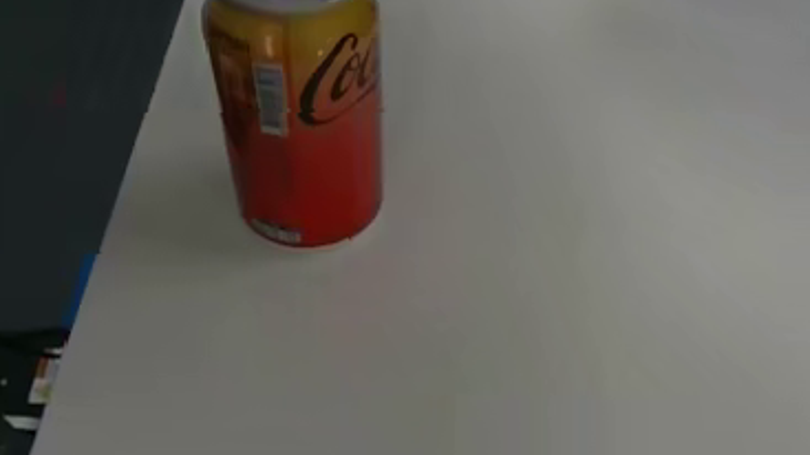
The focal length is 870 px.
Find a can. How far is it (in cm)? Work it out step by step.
Pixel: (294, 56)
Edges: (218, 91), (377, 88)
Apparent size = √((377 − 218)² + (91 − 88)²) = 159 px
True size ≈ 6.0 cm
Distance = focal length × true size / apparent size = 870 × 6.0 / 159 = 32.8 cm
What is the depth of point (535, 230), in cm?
40.3
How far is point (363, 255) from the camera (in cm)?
38.5
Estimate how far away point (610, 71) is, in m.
0.492
